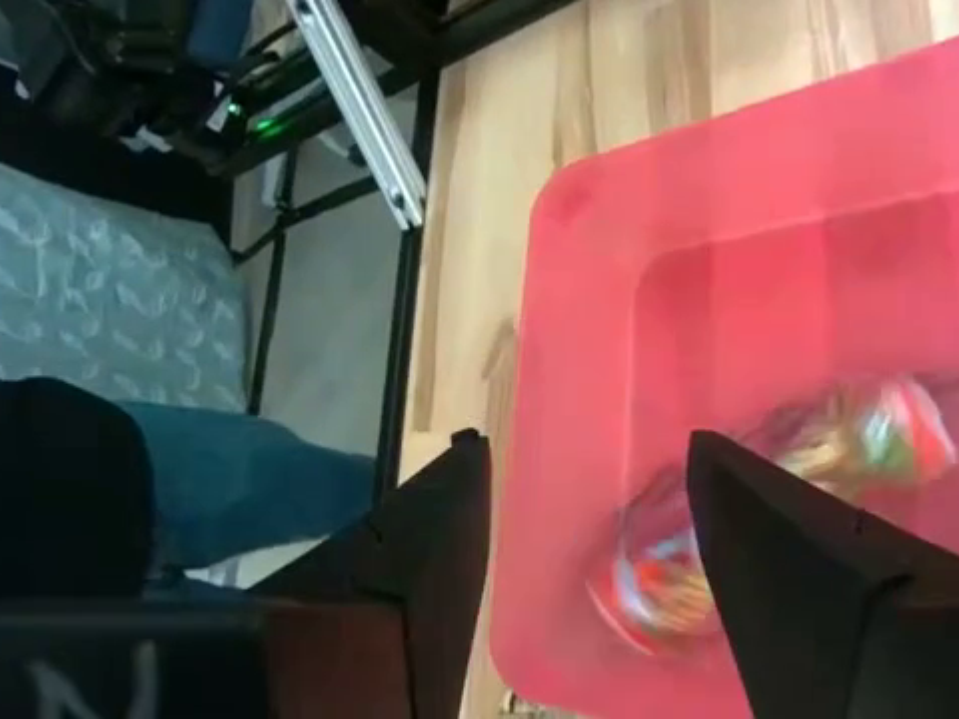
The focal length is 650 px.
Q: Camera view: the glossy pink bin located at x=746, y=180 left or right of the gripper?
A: right
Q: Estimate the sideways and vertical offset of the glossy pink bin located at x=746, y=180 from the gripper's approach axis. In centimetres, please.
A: 6.5 right / 3.1 up
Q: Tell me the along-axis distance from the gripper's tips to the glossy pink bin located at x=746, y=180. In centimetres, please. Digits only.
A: 15.3
